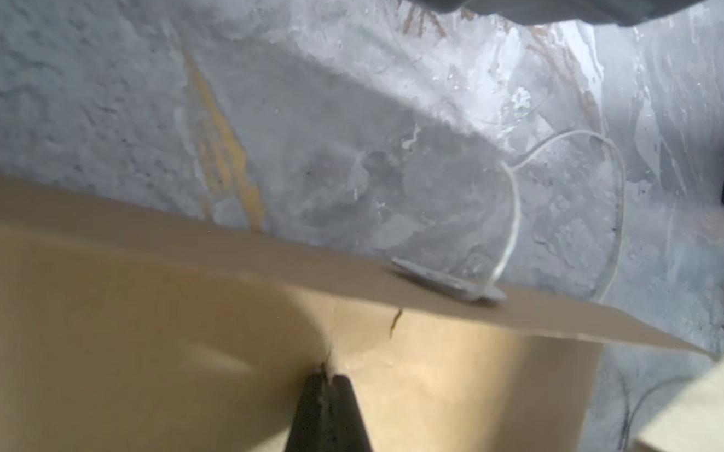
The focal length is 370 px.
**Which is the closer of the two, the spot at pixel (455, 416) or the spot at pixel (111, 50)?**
spot at pixel (111, 50)

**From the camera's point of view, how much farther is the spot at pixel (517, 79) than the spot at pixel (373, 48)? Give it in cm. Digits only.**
3.0

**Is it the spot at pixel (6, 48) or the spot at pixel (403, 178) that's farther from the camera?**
spot at pixel (403, 178)

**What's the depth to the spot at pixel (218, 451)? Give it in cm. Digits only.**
8.9

